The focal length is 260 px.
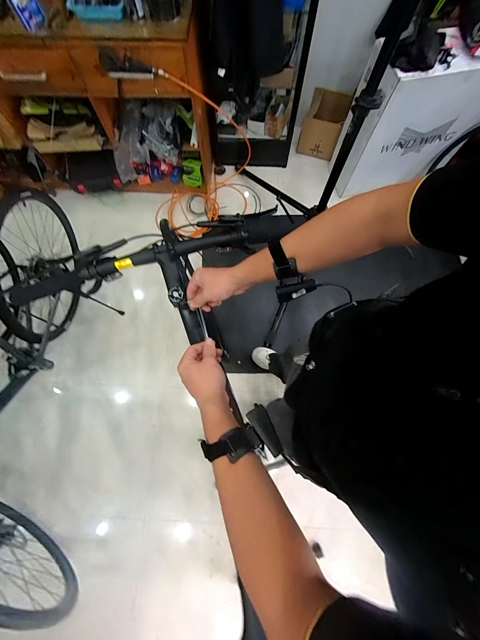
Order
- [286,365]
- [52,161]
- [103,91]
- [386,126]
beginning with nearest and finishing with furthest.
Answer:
1. [286,365]
2. [103,91]
3. [386,126]
4. [52,161]

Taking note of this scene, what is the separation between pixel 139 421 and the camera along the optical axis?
133.8 centimetres

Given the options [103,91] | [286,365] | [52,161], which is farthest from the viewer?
[52,161]

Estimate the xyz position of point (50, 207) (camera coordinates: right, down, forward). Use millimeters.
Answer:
(-923, -546, 1253)

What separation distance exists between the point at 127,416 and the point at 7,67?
1.711m

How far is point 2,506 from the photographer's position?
1.177 metres

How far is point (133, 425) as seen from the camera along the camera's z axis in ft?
4.375

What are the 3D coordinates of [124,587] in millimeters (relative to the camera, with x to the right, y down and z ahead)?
(-504, 1174, 1130)

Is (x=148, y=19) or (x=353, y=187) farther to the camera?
(x=353, y=187)

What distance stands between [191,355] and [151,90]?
1.354 metres

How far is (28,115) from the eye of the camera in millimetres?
1352

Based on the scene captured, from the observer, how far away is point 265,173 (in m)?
1.762

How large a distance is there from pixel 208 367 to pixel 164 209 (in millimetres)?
1645

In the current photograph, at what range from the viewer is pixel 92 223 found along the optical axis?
177.8 cm

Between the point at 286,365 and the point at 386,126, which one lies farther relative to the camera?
the point at 386,126

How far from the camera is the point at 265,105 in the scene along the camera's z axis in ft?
5.582

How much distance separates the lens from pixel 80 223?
176.2cm

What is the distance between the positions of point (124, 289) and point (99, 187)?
90.1 cm

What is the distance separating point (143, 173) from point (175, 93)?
564 millimetres

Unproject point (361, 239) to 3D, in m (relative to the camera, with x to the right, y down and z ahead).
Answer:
(0.163, -0.108, 0.346)

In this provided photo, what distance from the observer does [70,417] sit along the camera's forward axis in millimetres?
1372

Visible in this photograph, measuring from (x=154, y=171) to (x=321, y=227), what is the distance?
1655 millimetres

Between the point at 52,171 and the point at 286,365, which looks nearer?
the point at 286,365
